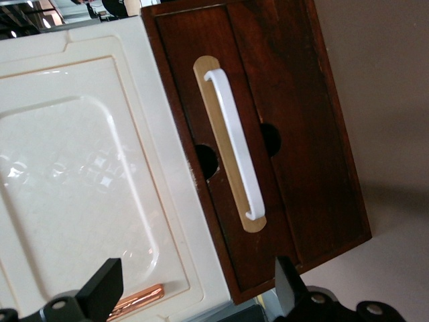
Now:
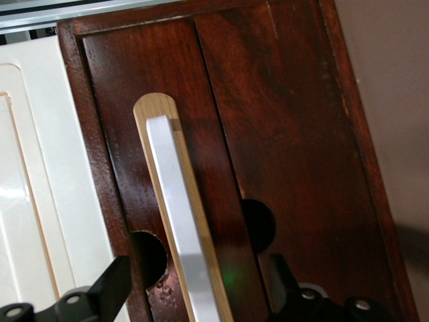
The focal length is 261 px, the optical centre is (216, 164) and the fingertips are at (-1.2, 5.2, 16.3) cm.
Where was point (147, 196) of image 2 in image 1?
[204, 122]
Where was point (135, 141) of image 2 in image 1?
[195, 87]
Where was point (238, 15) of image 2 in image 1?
[254, 5]
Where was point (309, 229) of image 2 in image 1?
[300, 141]
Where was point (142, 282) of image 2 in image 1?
[203, 176]
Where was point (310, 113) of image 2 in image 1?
[299, 69]
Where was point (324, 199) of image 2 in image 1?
[309, 123]
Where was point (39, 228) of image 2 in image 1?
[140, 142]
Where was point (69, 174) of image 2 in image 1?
[155, 108]
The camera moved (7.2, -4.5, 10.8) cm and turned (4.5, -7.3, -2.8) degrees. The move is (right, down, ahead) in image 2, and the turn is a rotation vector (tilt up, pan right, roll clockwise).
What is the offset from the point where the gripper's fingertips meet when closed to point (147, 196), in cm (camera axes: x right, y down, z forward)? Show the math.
In image 1: (204, 122)
Lens distortion: small
With the camera's turn undone = (204, 122) rotated by (-4.5, 7.3, 2.8) degrees = (239, 143)
Disparity in x = 239 - 147 = 92 px
Pixels from centre = 239 - 216 = 23 px
Depth = (focal length * move right - pixels from centre * move ahead) / disparity = (261 * 7.2 - 23 * 10.8) / 92 = (1879.2 - 248.4) / 92 = 1630.8 / 92 = 17.7 cm
Right of the camera = (x - centre x) * depth / focal length = (147 - 216) * 17.7 / 261 = -4.7 cm
Down from the camera = (y - centre y) * depth / focal length = (196 - 164) * 17.7 / 261 = 2.2 cm
Offset = (right, down, depth) - fingertips = (-4.7, 2.2, 17.7) - (-1.2, 5.2, 16.3) = (-3.5, -3.0, 1.4) cm
Between the fingers? no
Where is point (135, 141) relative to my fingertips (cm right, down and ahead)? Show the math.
In image 1: (195, 87)
Lens distortion: small
With the camera's turn undone = (195, 87) rotated by (-4.5, 7.3, 2.8) degrees = (232, 109)
Disparity in x = 232 - 135 = 97 px
Pixels from centre = 232 - 216 = 16 px
Depth = (focal length * move right - pixels from centre * move ahead) / disparity = (261 * 7.2 - 16 * 10.8) / 97 = (1879.2 - 172.8) / 97 = 1706.4 / 97 = 17.6 cm
Right of the camera = (x - centre x) * depth / focal length = (135 - 216) * 17.6 / 261 = -5.5 cm
Down from the camera = (y - centre y) * depth / focal length = (141 - 164) * 17.6 / 261 = -1.6 cm
Offset = (right, down, depth) - fingertips = (-5.5, -1.6, 17.6) - (-1.2, 5.2, 16.3) = (-4.3, -6.8, 1.3) cm
Between the fingers? no
